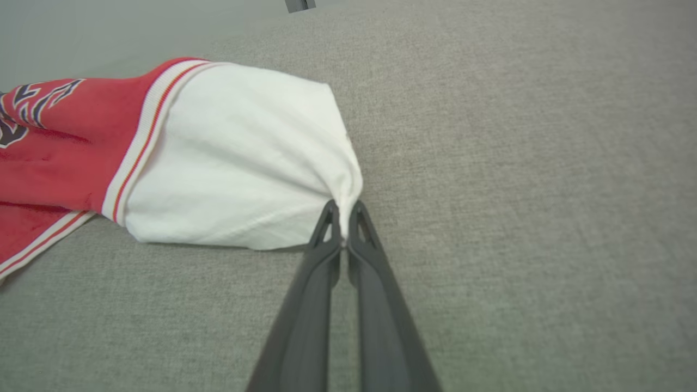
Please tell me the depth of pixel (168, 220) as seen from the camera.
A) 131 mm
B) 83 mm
A
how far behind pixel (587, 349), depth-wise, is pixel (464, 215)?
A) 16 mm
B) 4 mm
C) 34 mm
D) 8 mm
C
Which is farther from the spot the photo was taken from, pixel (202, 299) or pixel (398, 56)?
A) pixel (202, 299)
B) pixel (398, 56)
B
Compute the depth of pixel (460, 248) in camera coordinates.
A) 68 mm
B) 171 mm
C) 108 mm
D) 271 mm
C
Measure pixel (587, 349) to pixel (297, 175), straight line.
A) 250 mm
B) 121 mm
B
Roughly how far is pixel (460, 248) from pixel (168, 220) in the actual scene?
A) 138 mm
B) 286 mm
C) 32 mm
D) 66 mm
A
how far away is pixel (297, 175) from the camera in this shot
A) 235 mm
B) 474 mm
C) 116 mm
C
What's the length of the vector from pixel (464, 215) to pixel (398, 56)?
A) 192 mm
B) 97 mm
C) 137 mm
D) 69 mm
C
